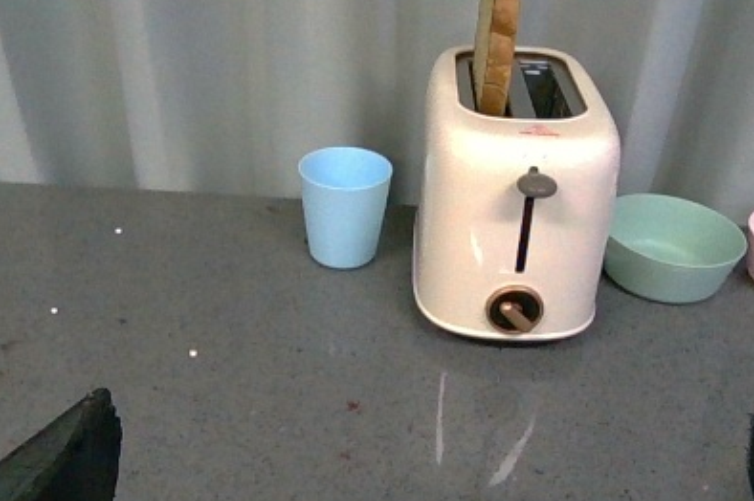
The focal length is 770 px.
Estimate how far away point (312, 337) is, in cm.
56.1
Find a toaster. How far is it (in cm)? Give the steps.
Location: (523, 180)
Endpoints: (422, 186), (613, 202)
Size in the image = √((613 - 422)² + (202 - 186)²) = 192 px
Real size ≈ 12.6 cm
Depth = focal length × real size / size in the image = 770 × 12.6 / 192 = 50.5 cm
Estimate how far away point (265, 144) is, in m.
0.74
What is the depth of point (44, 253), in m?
0.65
